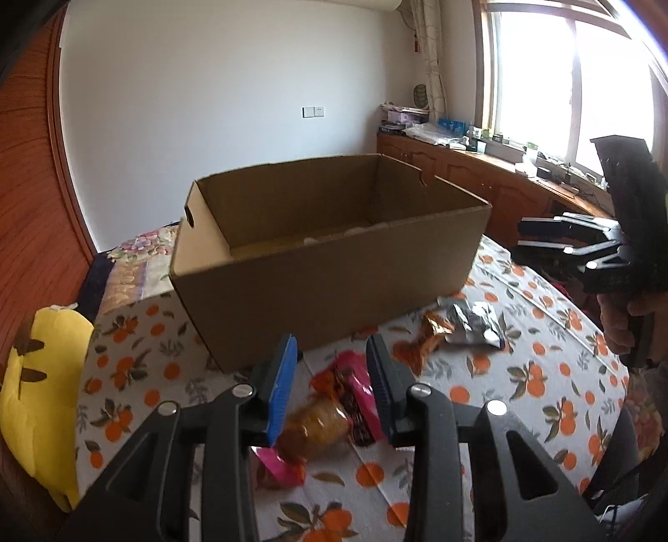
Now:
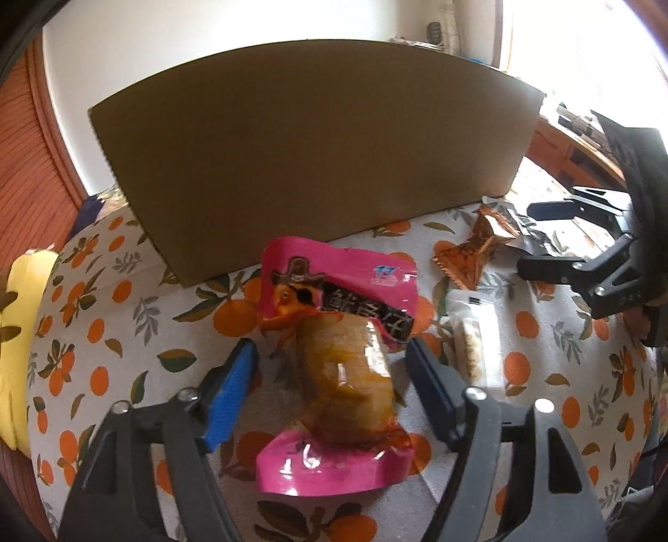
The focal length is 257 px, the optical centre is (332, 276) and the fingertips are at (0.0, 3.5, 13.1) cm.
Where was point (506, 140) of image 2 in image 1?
[458, 252]
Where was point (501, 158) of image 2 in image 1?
[453, 266]
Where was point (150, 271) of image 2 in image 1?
[195, 359]
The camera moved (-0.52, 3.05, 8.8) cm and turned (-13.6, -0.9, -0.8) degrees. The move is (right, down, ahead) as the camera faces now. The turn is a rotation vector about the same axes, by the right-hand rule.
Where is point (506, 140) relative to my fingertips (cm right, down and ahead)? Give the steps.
In image 1: (458, 252)
Lens distortion: too large to triangulate
Depth ≈ 14.6 cm
Right of the camera ≈ 13.7 cm
Down from the camera ≈ -10.8 cm
Offset = (right, down, depth) - fingertips = (13.7, -10.8, 14.6) - (0.0, 3.5, 13.1) = (13.7, -14.3, 1.5) cm
Is that point where the fingertips would close? no
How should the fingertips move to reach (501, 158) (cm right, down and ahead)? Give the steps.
In image 1: (453, 266)
Lens distortion: too large to triangulate
Depth ≈ 16.2 cm
Right of the camera ≈ 14.0 cm
Down from the camera ≈ -9.8 cm
Offset = (right, down, depth) - fingertips = (14.0, -9.8, 16.2) - (0.0, 3.5, 13.1) = (14.0, -13.3, 3.1) cm
Is that point where the fingertips would close? no
